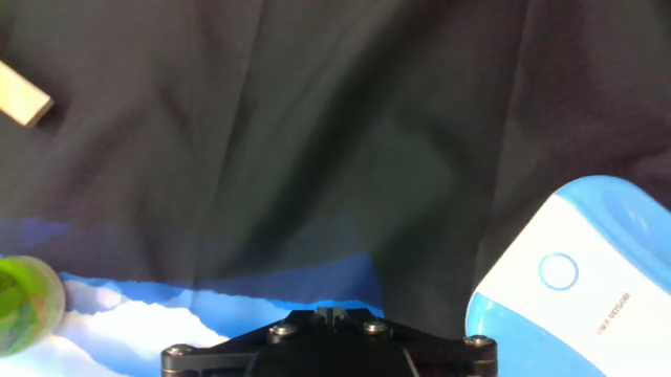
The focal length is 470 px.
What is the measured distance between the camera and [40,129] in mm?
351

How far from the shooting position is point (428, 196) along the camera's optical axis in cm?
35.4

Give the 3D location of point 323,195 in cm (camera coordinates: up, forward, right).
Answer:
(-0.8, 35.2, -1.1)

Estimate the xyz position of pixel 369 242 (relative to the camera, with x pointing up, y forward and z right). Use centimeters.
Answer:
(-4.3, 35.2, 2.3)

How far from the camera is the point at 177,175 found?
0.351m

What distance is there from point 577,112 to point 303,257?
0.231 metres

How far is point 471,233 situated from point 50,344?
12.64 inches

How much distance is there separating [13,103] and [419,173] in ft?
0.972

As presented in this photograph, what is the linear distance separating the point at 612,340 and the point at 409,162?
0.184 metres

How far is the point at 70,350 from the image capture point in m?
0.349

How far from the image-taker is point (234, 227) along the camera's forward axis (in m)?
0.351

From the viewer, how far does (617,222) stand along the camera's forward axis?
33.1 centimetres

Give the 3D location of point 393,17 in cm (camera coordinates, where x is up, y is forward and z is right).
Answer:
(12.5, 35.4, 4.1)

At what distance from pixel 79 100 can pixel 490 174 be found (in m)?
0.310

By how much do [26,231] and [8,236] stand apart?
14 mm

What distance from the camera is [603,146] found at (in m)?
0.355

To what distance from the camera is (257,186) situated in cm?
35.1

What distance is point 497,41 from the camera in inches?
14.05
